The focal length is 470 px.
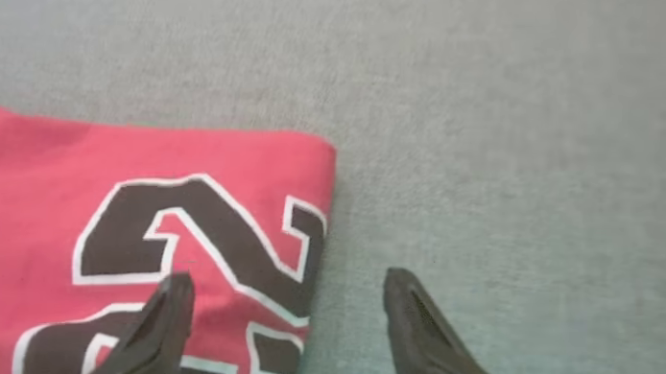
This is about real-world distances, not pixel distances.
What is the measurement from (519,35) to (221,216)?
17.3 cm

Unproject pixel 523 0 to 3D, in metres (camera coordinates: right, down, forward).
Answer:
(0.093, -0.091, 0.255)

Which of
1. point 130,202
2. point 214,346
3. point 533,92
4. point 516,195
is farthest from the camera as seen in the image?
point 533,92

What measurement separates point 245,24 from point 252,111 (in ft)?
0.216

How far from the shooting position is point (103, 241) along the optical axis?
12.8 centimetres

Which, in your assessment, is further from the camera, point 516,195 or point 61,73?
point 61,73

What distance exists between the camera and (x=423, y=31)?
9.41 inches

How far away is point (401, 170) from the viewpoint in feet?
0.612

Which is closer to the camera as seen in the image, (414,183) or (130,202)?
(130,202)

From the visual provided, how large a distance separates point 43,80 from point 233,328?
18.8 cm

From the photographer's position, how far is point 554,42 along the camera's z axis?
23.2 cm

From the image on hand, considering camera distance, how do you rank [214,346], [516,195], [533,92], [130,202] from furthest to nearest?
[533,92] → [516,195] → [130,202] → [214,346]

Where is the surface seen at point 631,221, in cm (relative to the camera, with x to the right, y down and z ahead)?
(10.2, 1.2, 17.3)

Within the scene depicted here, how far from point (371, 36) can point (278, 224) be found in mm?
133

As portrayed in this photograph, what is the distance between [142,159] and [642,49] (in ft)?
0.716

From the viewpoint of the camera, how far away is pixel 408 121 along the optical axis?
0.660 ft

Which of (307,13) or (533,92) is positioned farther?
(307,13)

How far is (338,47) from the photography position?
23.2cm

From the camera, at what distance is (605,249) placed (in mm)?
166

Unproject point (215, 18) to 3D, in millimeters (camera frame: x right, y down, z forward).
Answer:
(-62, -88, 254)

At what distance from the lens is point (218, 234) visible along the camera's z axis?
0.129 m

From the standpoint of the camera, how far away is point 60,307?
11.7 cm

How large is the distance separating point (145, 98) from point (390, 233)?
0.130 metres
